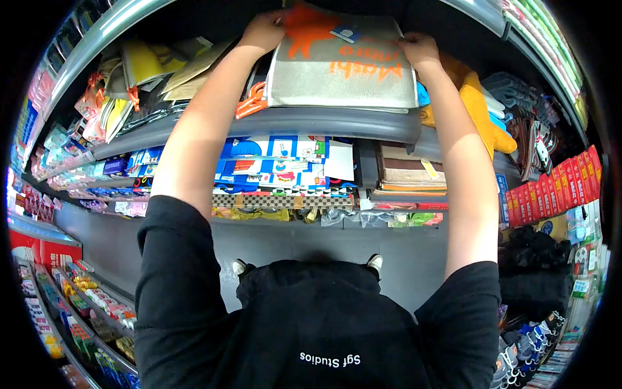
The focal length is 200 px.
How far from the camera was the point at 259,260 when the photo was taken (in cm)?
131.4

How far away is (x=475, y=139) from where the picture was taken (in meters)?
0.191

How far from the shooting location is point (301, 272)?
449mm

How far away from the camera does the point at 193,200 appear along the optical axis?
0.619 feet

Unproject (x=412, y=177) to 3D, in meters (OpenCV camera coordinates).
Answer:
(0.328, -0.076, 0.589)

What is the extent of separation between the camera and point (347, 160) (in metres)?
0.535

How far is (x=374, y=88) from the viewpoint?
28.5cm

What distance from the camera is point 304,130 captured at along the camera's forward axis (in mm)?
434

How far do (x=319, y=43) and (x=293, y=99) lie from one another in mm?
135

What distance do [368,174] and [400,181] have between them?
0.229m

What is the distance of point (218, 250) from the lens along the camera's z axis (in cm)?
126.7

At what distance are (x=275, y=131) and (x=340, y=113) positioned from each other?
154mm

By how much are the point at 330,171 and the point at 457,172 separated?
33.7 centimetres

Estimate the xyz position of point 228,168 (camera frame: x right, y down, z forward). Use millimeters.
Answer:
(-236, -90, 524)

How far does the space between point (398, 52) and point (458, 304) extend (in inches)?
16.05

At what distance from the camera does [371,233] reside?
4.009ft

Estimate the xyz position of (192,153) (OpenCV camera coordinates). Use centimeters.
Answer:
(-13.0, -5.1, 18.5)
